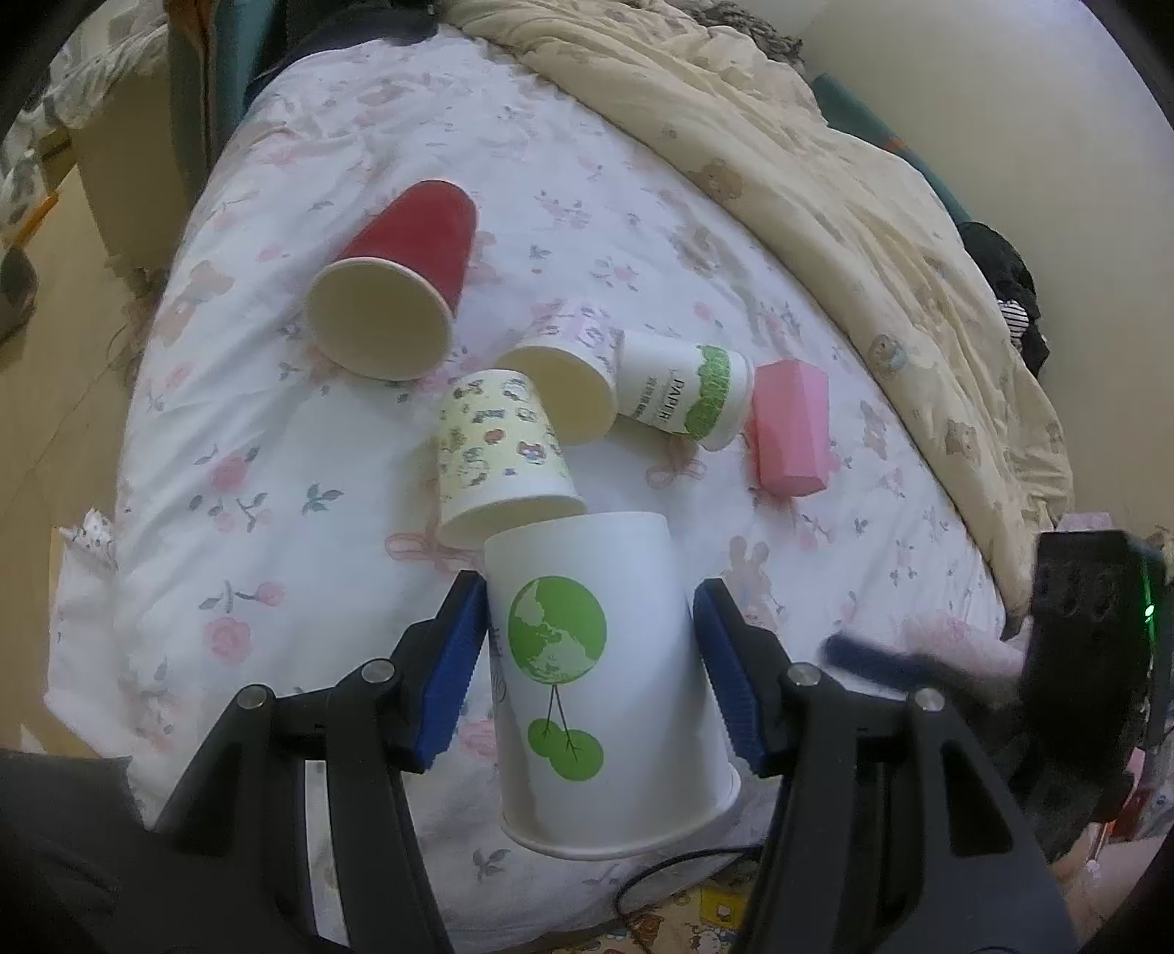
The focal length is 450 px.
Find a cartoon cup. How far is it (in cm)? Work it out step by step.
Pixel: (499, 455)
Opposite edges: (439, 472), (554, 434)
Size in the image = sqrt((554 - 439)^2 + (472 - 434)^2) = 121 px
Real size: about 5.4 cm
Distance from the camera = focal length * real size / size in the image = 450 * 5.4 / 121 = 20.1 cm
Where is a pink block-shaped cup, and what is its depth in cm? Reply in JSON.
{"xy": [792, 435], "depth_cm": 30.8}
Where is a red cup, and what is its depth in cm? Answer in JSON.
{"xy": [381, 310], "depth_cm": 19.6}
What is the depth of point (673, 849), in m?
0.185
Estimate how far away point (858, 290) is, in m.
0.420
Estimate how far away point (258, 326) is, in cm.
19.7
